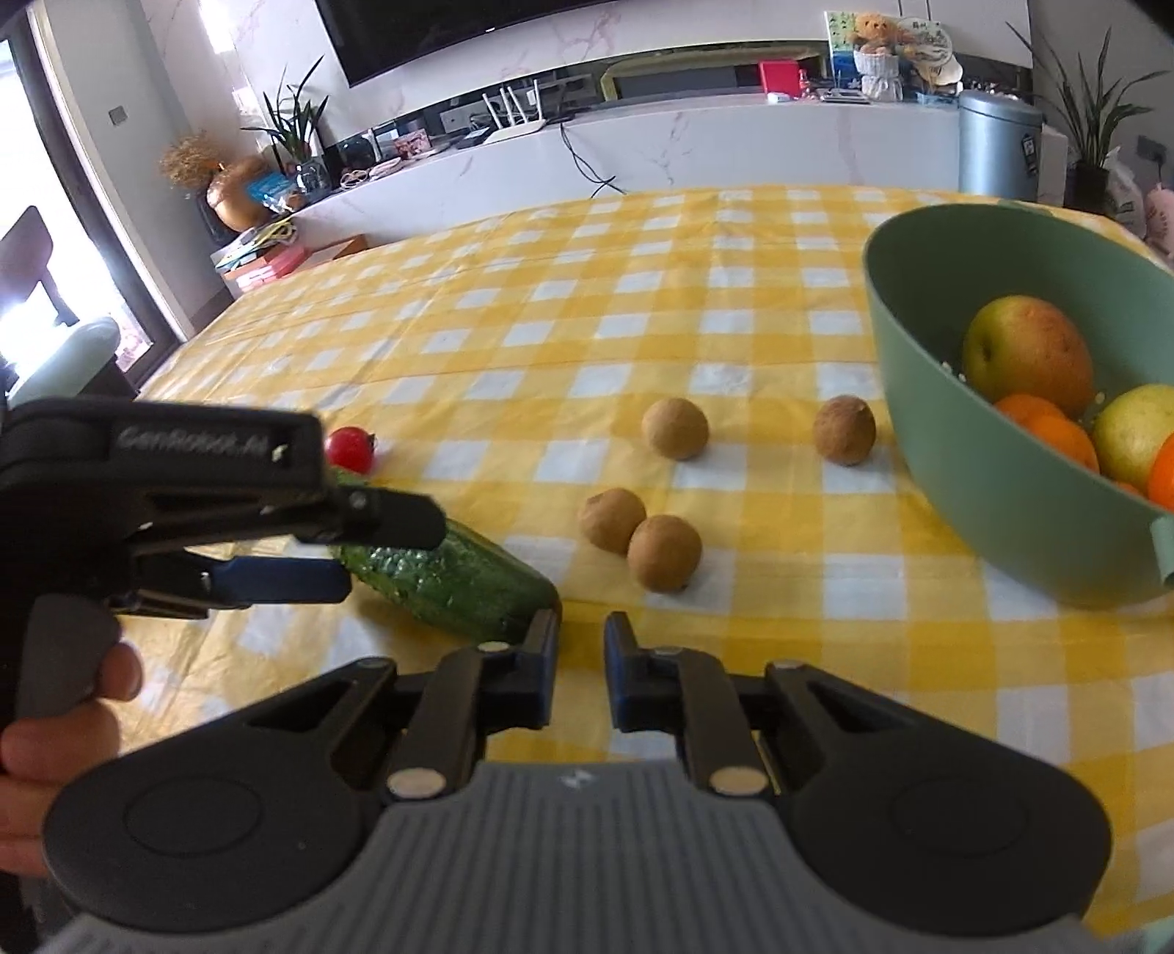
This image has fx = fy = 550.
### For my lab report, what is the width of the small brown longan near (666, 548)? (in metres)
Roughly 0.024 metres.

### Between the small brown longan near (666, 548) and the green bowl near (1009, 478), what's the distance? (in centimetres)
Roughly 11.0 centimetres.

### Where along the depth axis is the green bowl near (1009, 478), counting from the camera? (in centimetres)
Roughly 11.1 centimetres.

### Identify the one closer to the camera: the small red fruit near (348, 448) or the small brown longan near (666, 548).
The small brown longan.

